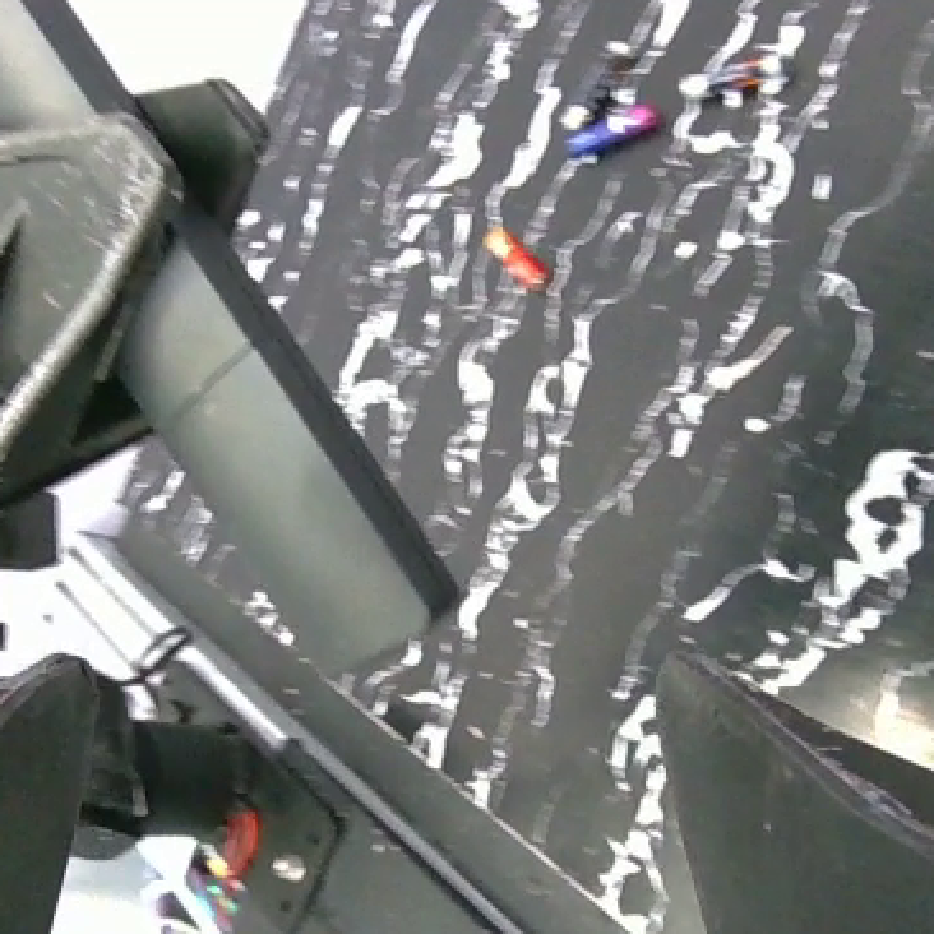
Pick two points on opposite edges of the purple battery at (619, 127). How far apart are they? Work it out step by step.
Physical size ≈ 4.4 cm
Opposite edges: (567, 152), (653, 112)
Size in the image = √((653 − 567)² + (152 − 112)²) = 95 px
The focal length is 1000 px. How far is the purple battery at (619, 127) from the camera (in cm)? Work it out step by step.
Distance = focal length × physical size / size in the image = 1000 × 4.4 / 95 = 46.3 cm
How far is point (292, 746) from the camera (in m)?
0.550
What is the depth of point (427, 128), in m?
0.574
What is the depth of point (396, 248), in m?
0.572
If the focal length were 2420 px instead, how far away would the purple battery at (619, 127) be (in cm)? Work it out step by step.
Distance = focal length × physical size / size in the image = 2420 × 4.4 / 95 = 112.1 cm
